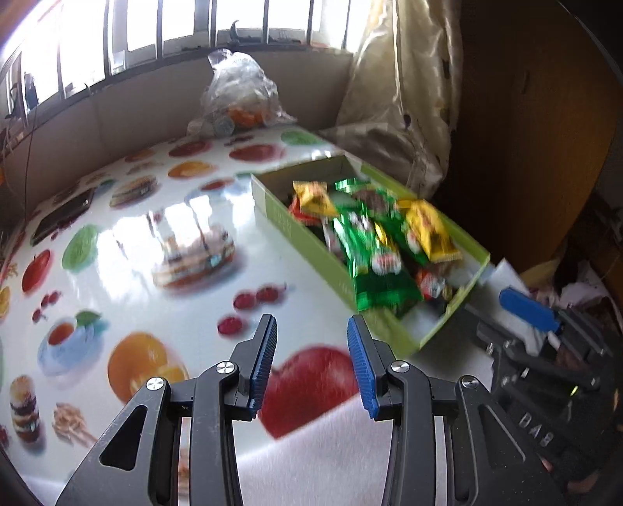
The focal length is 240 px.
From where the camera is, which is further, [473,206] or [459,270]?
[473,206]

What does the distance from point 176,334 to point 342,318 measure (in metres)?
0.14

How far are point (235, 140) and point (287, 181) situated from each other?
0.24 metres

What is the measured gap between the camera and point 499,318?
183mm

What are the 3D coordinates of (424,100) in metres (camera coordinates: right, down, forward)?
(0.317, -0.444, 0.495)

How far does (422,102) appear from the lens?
0.50 meters

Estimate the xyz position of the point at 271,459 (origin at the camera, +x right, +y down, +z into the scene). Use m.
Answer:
(-0.024, 0.124, 0.110)

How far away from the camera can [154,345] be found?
0.511ft

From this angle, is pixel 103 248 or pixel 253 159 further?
pixel 253 159

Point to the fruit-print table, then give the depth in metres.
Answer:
[156, 311], 0.176 metres

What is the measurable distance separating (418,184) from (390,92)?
0.32 m

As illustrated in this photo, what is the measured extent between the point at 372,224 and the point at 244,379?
180mm

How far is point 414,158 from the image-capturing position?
0.60 meters

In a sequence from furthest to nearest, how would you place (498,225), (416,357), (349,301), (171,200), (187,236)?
(498,225) > (171,200) > (187,236) > (349,301) > (416,357)

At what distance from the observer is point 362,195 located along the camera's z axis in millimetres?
241

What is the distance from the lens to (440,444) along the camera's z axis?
11.3 centimetres

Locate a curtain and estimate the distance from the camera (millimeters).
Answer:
(409, 97), 494 millimeters

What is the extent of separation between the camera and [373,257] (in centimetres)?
17.8

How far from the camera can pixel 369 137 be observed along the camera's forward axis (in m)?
0.59

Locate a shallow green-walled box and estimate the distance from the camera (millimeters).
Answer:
[304, 234], 207 millimeters
